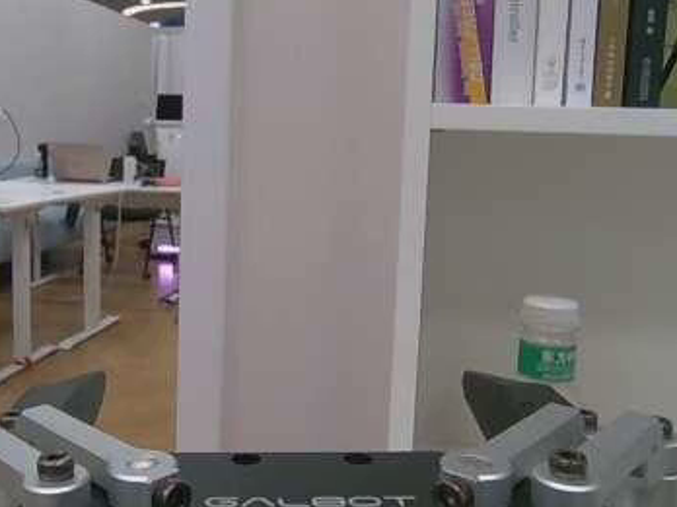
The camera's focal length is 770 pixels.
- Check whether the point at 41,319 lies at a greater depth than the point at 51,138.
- nope
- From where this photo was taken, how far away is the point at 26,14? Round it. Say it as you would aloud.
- seventeen feet
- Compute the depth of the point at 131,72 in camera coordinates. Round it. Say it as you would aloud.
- twenty-two feet
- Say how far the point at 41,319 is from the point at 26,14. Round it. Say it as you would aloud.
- nine feet
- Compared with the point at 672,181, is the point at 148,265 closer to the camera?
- nope
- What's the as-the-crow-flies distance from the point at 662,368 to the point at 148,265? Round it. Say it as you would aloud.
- sixteen feet
